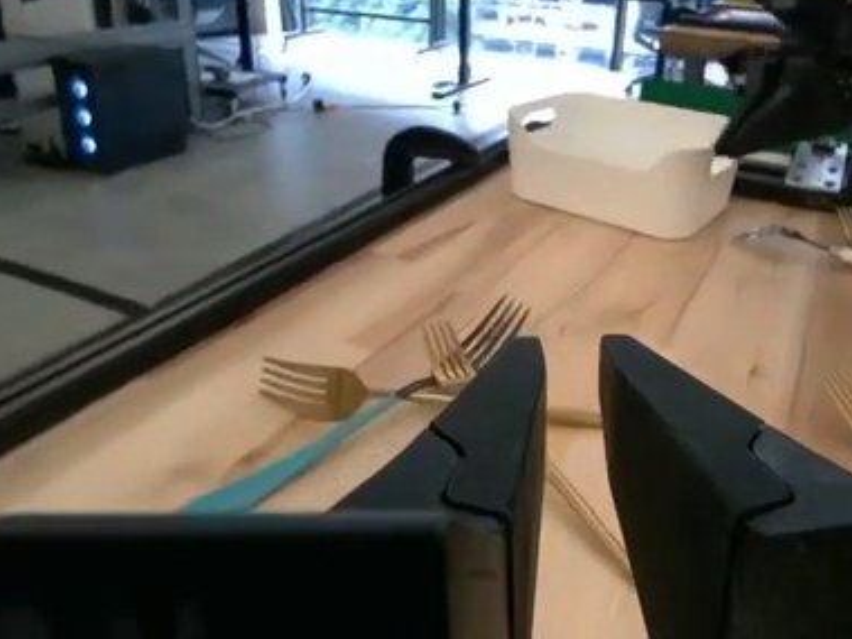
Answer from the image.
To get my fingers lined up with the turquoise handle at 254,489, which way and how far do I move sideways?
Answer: left: 12.2 cm
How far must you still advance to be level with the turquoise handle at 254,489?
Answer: 16.9 cm
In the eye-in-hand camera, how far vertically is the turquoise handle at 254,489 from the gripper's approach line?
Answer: down: 15.9 cm
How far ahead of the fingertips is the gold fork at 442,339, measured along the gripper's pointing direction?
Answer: 27.6 cm
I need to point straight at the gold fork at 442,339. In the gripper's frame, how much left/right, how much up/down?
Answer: left: 4.5 cm and down: 13.9 cm
